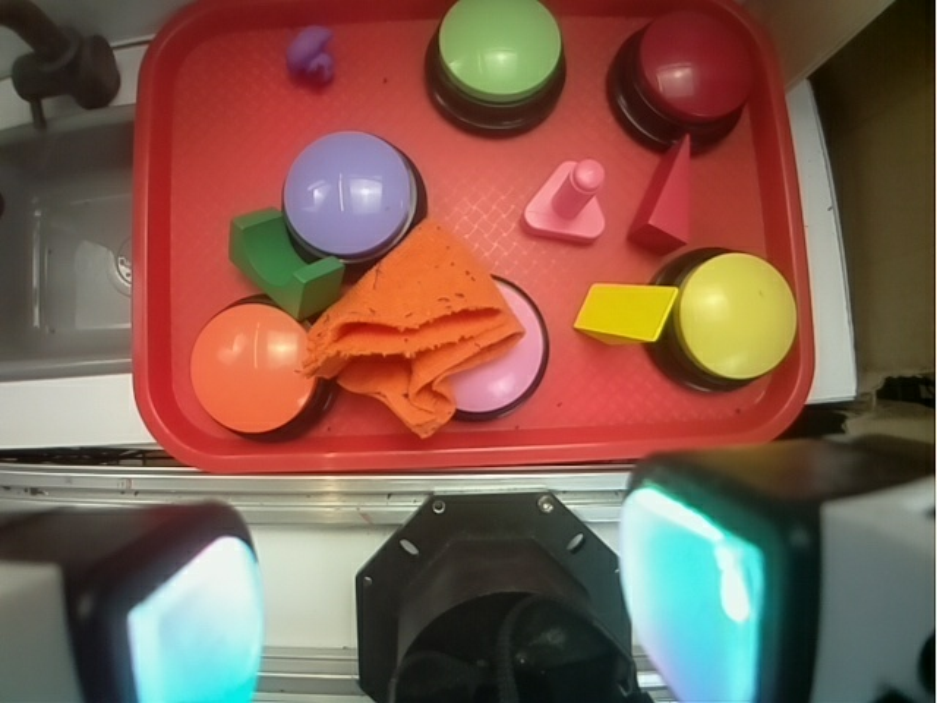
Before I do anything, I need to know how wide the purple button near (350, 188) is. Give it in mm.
Roughly 75 millimeters.

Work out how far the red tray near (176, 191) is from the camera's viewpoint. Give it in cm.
The depth is 30.5 centimeters.

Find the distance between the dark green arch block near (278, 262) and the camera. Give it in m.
It's about 0.276 meters away.

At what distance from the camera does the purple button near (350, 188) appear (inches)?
Estimated at 10.3 inches.

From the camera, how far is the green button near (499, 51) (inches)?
Maybe 10.7 inches.

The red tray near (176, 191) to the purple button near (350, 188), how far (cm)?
Estimated: 13.2 centimeters.

